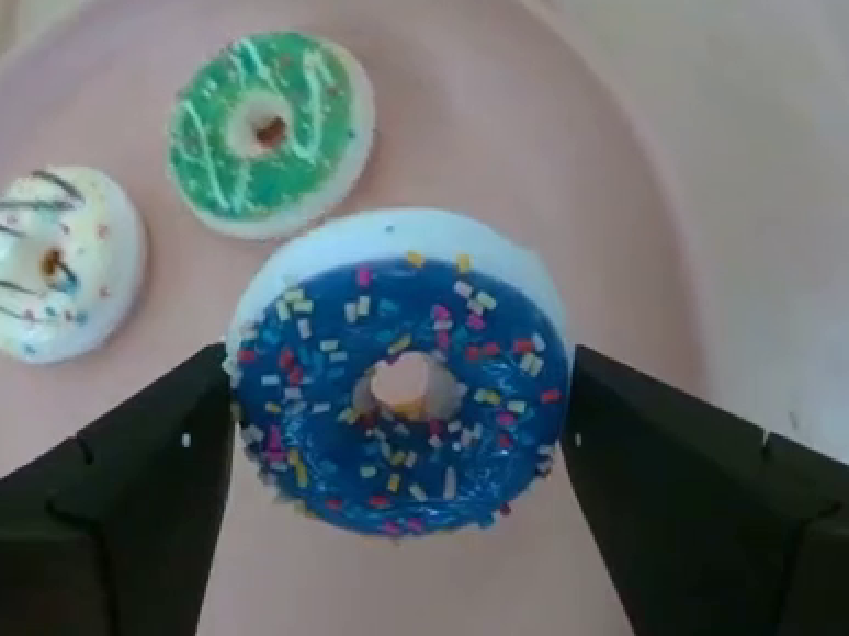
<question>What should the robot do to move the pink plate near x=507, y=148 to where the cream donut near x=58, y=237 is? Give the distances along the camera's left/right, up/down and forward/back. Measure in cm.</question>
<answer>9.9 left / 1.7 down / 2.8 forward</answer>
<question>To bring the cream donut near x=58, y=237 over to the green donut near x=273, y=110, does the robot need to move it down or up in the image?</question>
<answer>up</answer>
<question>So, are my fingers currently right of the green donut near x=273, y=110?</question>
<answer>Yes</answer>
